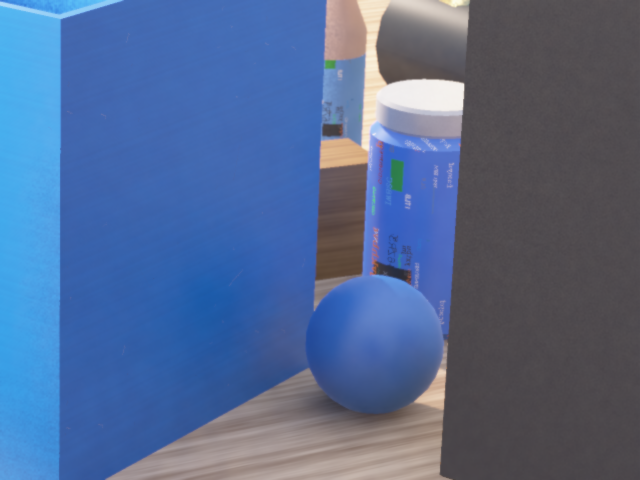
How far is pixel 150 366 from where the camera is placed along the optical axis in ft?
3.570

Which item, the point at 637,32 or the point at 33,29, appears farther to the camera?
the point at 33,29

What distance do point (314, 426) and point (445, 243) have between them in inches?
5.42

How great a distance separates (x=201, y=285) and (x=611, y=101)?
33.2 centimetres

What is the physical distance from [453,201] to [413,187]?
2.2 cm

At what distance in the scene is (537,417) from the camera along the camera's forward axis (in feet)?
2.874

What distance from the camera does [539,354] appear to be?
868mm

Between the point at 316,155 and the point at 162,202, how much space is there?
0.125 metres

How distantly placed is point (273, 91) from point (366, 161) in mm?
201

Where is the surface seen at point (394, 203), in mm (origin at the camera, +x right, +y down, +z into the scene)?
(38, -19, 1223)

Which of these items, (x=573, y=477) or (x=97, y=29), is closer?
(x=573, y=477)

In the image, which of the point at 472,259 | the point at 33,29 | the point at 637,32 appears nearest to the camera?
the point at 637,32

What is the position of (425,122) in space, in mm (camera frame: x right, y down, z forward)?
(53, -59, 1205)

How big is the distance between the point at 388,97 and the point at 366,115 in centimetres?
40.2

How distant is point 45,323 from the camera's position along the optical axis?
1.027 meters

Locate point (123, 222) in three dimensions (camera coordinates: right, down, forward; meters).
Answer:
(-0.086, -0.008, 1.046)

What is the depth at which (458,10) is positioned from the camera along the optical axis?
1.350 metres

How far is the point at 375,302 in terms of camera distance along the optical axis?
3.697 feet

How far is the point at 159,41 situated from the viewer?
1038 mm

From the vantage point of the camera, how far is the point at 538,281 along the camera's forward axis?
33.86 inches

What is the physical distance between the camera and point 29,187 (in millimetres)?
1012

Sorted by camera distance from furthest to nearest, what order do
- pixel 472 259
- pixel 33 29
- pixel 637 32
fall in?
1. pixel 33 29
2. pixel 472 259
3. pixel 637 32
